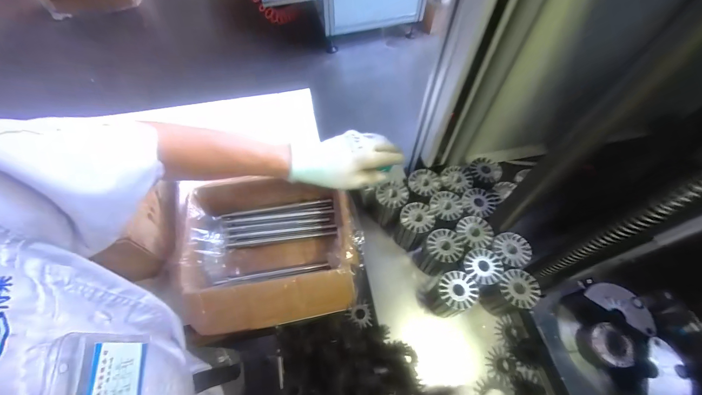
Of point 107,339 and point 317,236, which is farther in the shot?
point 317,236

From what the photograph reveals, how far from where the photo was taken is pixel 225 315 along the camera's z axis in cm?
49.9

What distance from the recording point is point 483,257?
449 mm

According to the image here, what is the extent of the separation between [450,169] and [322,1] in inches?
81.29

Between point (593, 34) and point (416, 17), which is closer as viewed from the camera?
point (593, 34)

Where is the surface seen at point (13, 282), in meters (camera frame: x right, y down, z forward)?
(-0.225, 0.056, 0.203)

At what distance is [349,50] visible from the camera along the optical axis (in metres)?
2.179

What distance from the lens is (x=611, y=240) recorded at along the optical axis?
0.332m

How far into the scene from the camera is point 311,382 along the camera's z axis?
1.441ft

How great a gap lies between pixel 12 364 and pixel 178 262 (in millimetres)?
315

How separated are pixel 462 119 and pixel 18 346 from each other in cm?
49.1

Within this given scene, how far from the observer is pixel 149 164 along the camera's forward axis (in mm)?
315

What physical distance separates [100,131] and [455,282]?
458 mm

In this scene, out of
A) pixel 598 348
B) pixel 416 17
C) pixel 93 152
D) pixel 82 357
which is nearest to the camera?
pixel 82 357

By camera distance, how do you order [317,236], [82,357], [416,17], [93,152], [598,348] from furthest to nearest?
[416,17] → [317,236] → [598,348] → [93,152] → [82,357]

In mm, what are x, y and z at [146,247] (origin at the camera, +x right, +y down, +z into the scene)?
(-366, 90, 545)

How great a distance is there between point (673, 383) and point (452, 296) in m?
0.261

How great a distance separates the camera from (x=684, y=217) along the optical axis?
26.2 cm

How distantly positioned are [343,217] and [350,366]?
231mm

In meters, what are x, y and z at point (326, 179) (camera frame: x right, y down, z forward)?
(-0.035, -0.026, 0.431)

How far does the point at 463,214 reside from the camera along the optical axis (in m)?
0.484

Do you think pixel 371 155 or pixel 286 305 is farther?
pixel 286 305

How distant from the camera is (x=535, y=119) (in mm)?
564
